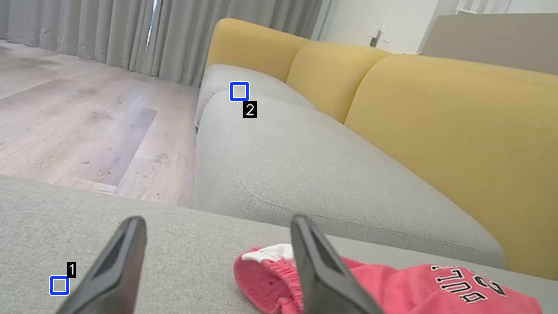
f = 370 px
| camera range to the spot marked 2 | 1.60m |
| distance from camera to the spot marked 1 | 0.22m |
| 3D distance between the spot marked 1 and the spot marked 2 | 1.43m |
